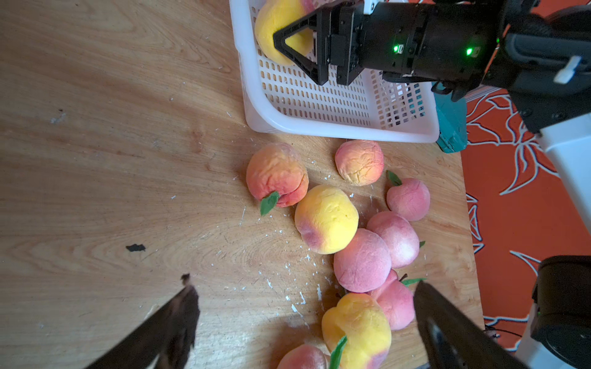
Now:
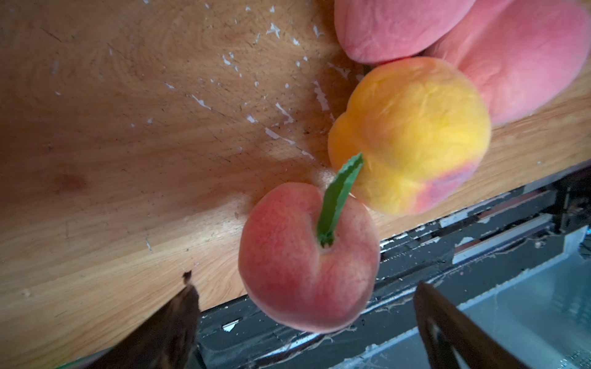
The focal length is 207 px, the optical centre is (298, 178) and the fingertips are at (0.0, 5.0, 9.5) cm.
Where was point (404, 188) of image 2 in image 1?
[363, 358]
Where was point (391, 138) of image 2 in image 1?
[360, 332]
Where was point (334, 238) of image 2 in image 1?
out of view
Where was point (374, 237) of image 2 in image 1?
out of view
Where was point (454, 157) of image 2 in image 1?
[381, 346]
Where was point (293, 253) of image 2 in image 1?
out of view
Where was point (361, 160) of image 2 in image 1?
[346, 339]
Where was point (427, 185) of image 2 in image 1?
[371, 358]
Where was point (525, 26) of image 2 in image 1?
[397, 294]
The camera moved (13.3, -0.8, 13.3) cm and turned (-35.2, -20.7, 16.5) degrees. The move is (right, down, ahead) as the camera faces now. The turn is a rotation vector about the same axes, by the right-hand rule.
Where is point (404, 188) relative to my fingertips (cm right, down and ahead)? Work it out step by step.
Match in image 1: (363, 358)
Lens distortion: small
With the camera's turn undone = (363, 358) rotated by (35.2, 20.7, -16.5) degrees = (461, 183)
Parallax in x = 461 − 404 = 57 px
Pixels from centre = 461 − 298 = 163 px
Depth = (focal length × move right − pixels from centre × move ahead) / parallax = (207 × 13.3 − 163 × 13.3) / 57 = (2753.1 − 2167.9) / 57 = 585.2 / 57 = 10.3 cm
Right of the camera = (x − centre x) × depth / focal length = (404 − 298) × 10.3 / 207 = 5.3 cm
Down from the camera = (y − centre y) × depth / focal length = (188 − 178) × 10.3 / 207 = 0.5 cm
Offset = (right, down, depth) − fingertips = (5.3, 0.5, 10.3) − (0.0, 5.0, 9.5) = (5.3, -4.5, 0.8) cm
Would closing now pinch that exact spot? no
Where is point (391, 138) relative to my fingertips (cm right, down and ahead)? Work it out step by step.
Match in image 1: (360, 332)
Lens distortion: small
With the camera's turn undone = (360, 332) rotated by (35.2, 20.7, -16.5) degrees = (458, 164)
Parallax in x = 458 − 391 = 67 px
Pixels from centre = 458 − 298 = 160 px
Depth = (focal length × move right − pixels from centre × move ahead) / parallax = (207 × 13.3 − 160 × 13.3) / 67 = (2753.1 − 2128) / 67 = 625.1 / 67 = 9.3 cm
Right of the camera = (x − centre x) × depth / focal length = (391 − 298) × 9.3 / 207 = 4.2 cm
Down from the camera = (y − centre y) × depth / focal length = (138 − 178) × 9.3 / 207 = -1.8 cm
Offset = (right, down, depth) − fingertips = (4.2, -1.8, 9.3) − (0.0, 5.0, 9.5) = (4.2, -6.8, -0.2) cm
Would closing now pinch that exact spot? no
